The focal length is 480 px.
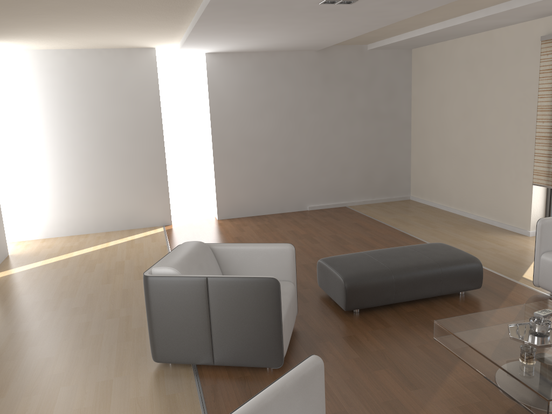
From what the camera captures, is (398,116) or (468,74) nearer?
(468,74)

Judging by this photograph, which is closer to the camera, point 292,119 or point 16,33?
point 16,33

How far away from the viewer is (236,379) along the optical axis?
3.03 metres

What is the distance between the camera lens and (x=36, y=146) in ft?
21.7

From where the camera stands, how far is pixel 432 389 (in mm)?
2824

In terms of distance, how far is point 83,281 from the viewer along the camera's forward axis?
16.3ft

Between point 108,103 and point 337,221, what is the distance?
3.68 m

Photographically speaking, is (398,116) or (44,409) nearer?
(44,409)

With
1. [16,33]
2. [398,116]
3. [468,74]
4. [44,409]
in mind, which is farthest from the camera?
[398,116]

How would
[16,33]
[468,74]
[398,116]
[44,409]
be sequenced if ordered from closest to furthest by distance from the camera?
[44,409], [16,33], [468,74], [398,116]

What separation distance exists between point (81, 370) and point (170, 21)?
3.44m

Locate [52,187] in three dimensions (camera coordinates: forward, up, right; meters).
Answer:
(6.76, 0.28, -3.16)

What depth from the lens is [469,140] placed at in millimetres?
6710

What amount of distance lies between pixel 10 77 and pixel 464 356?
21.0 feet

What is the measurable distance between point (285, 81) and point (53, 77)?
3306 mm

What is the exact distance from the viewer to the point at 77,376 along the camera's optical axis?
316 cm

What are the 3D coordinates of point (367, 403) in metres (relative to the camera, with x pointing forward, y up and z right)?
(2.72, -1.12, 0.52)

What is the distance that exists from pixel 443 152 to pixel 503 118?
133 cm

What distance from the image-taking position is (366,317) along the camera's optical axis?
381 cm

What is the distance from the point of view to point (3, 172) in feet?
21.5

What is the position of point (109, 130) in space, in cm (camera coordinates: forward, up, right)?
(682, 109, -238)

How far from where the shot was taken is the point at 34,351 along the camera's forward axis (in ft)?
11.6

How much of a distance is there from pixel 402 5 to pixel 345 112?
349cm
